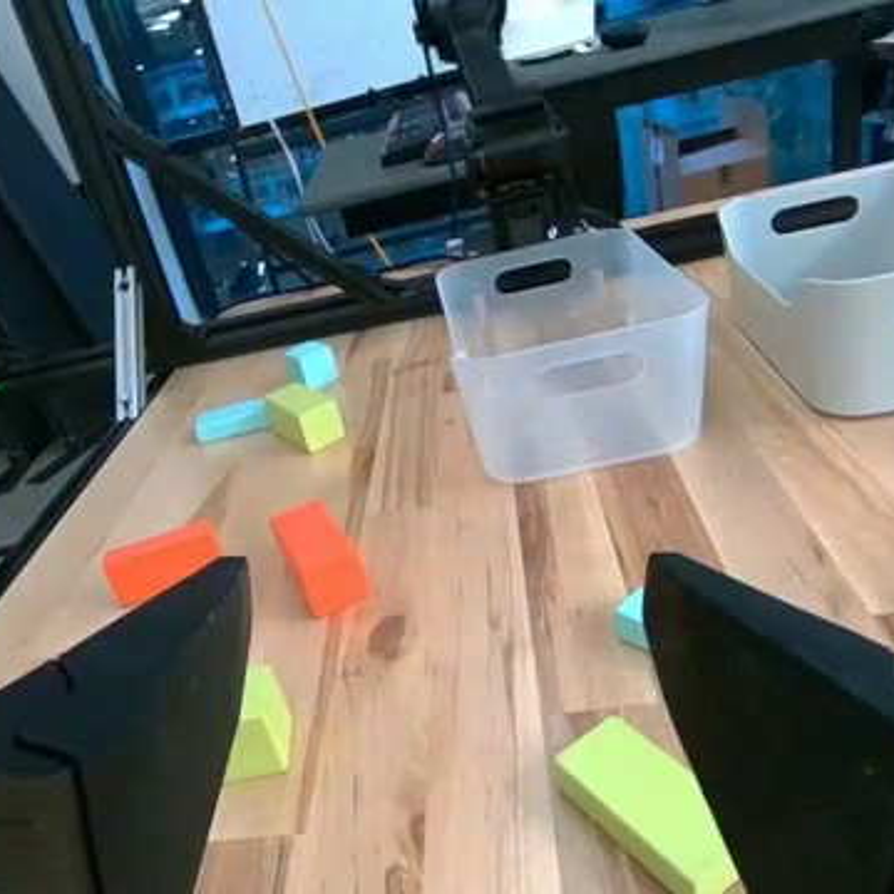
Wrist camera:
1. A laser rangefinder at the camera fires one pulse that strikes both the red-orange block @ [319, 550] and the lime green bar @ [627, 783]. Does the reflection off the red-orange block @ [319, 550] come back earlier?
no
2. For an observer way out past the lime green bar and the red-orange block @ [319, 550], facing the camera, which would be the background object, the red-orange block @ [319, 550] or the lime green bar?
the lime green bar
3. Wedging a spacer between the lime green bar and the small green block @ [261, 743], should it be placed just right or left of the lime green bar in the image?
left
4. If this image had been mistakenly mirrored left-to-right, on which side of the red-orange block @ [319, 550] would the lime green bar appear, right or left?
left
5. If you index the photo as a matrix with rows counted from the top, does the red-orange block @ [319, 550] sit in an earlier row than the small green block @ [261, 743]?
yes
6. Want the small green block @ [261, 743] farther from the image centre? Push it from which side, left or right?
right
